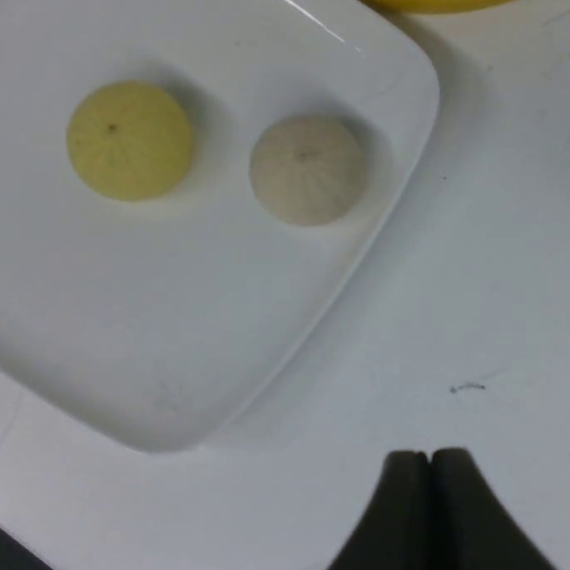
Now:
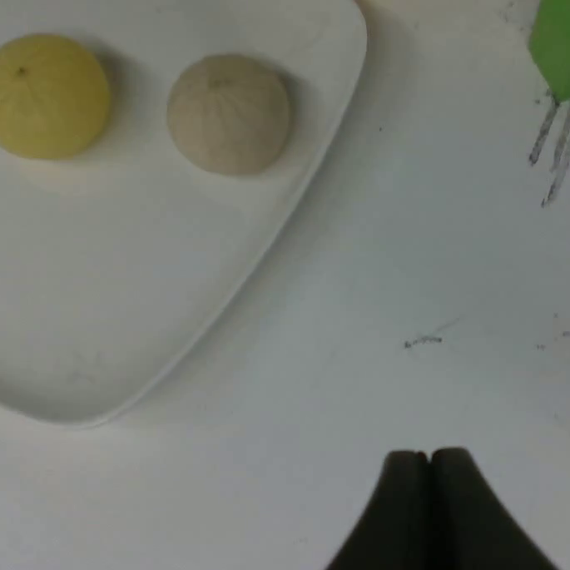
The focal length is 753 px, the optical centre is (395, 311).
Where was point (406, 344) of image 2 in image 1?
[452, 389]
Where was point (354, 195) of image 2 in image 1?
[417, 244]
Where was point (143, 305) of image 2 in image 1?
[220, 343]
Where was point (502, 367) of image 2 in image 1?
[541, 423]
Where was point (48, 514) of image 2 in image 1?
[138, 524]
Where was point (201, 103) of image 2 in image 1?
[280, 168]
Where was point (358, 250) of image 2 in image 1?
[416, 300]
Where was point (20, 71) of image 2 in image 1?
[110, 128]
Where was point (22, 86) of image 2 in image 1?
[115, 142]
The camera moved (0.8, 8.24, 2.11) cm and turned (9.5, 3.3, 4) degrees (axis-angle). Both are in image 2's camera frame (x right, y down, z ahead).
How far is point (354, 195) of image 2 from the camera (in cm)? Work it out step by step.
Match in image 1: (417, 244)
Lens distortion: small
Corrected for the turn = (417, 244) rotated by (-9.5, -3.3, -4) degrees = (373, 369)
Parallax in y = 369 - 195 = 174 px
Pixels from centre = 369 - 311 = 58 px
Depth = (focal length × move down - pixels from centre × move ahead) / parallax = (753 × 8.24 - 58 × 2.11) / 174 = (6204.72 - 122.38) / 174 = 6082.34 / 174 = 35.0 cm
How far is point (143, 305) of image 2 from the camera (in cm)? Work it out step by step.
Match in image 1: (220, 343)
Lens distortion: small
Corrected for the turn = (220, 343) rotated by (-9.5, -3.3, -4) degrees = (176, 486)
Parallax in y = 486 - 305 = 181 px
Pixels from centre = 486 - 311 = 175 px
Depth = (focal length × move down - pixels from centre × move ahead) / parallax = (753 × 8.24 - 175 × 2.11) / 181 = (6204.72 - 369.25) / 181 = 5835.47 / 181 = 32.2 cm
